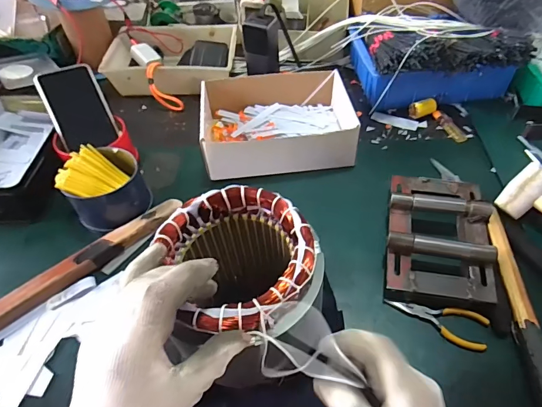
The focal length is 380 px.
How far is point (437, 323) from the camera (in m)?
0.458
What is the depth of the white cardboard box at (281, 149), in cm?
64.5
